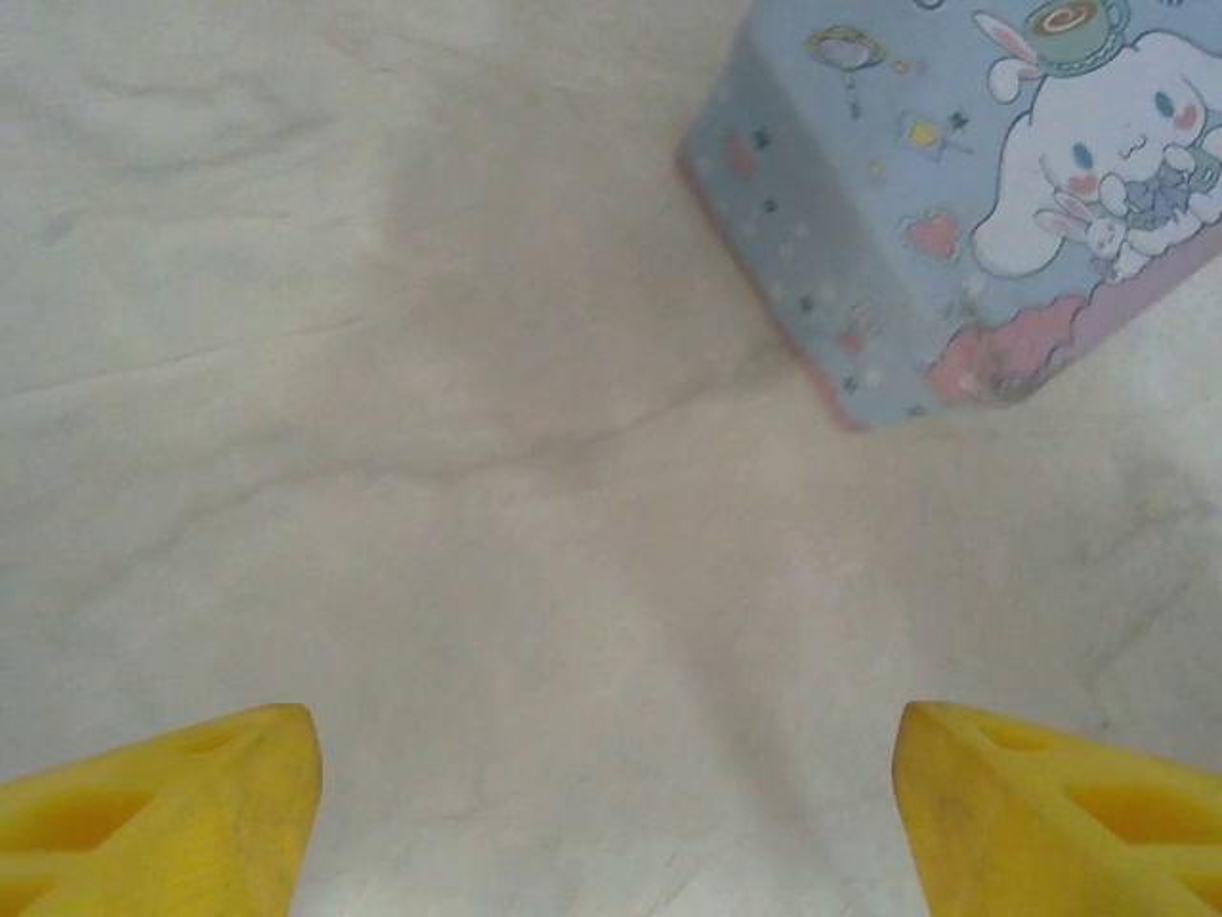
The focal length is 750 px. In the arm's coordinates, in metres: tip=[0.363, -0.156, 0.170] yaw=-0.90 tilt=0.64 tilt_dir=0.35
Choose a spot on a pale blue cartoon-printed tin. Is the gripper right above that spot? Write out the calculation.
Pale blue cartoon-printed tin: at (951, 190)
Going straight down, the gripper lands at: (497, 641)
Gap right in the picture ≈ 0.113 m
Gap up in the picture ≈ 0.121 m
Picture right, in the arm's axes = (cos(yaw), sin(yaw)) = (cos(-0.90), sin(-0.90)) = (0.622, -0.783)
Picture up, in the arm's axes = (-sin(yaw), cos(yaw)) = (0.783, 0.622)
Move = gap right * picture right + gap up * picture up = 0.113 * (0.622, -0.783) + 0.121 * (0.783, 0.622) = (0.165, -0.013) m
New position = tip + move = (0.363, -0.156) + (0.165, -0.013) = (0.528, -0.169) m
Distance to move = sqrt(0.165^2 + (-0.013)^2) = 0.166 m
Lined up (within 0.02 m)? 0.166 >= 0.02, so no
